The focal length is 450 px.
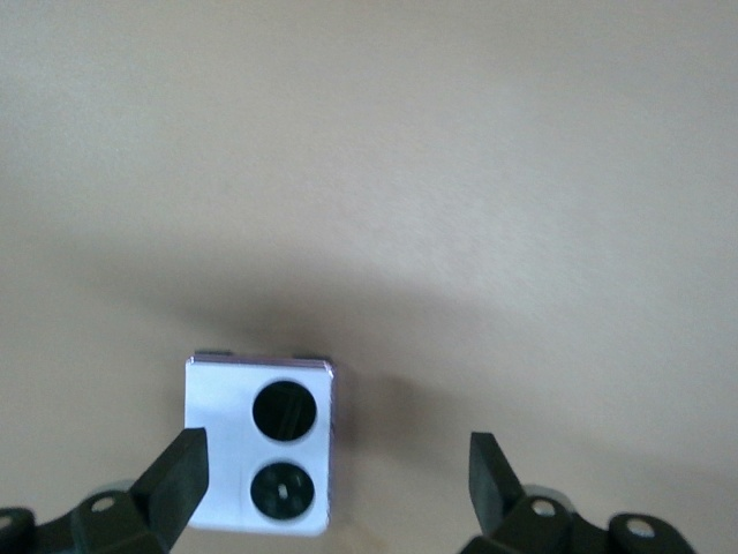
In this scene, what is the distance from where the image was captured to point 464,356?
0.229m

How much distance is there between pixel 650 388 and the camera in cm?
22.5

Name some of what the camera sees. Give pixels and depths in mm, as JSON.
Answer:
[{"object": "lavender phone", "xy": [262, 443], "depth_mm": 219}]

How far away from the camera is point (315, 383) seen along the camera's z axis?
21.8 cm

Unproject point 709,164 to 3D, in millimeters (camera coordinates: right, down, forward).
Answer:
(169, -57, 221)

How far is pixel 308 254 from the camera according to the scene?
0.232 m

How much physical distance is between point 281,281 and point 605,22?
211 millimetres

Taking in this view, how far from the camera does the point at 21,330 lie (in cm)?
24.0

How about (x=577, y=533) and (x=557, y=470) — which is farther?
(x=557, y=470)

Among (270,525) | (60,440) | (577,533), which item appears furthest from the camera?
(60,440)

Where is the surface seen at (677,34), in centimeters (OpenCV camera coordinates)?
(15.3, -12.2, 22.1)

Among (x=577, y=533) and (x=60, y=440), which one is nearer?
(x=577, y=533)

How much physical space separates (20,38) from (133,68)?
0.063m

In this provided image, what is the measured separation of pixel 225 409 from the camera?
22.0 centimetres

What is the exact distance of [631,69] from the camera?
223 millimetres

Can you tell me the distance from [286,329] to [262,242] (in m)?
0.047

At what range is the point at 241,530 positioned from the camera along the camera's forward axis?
0.240 metres

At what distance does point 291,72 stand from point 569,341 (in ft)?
0.653
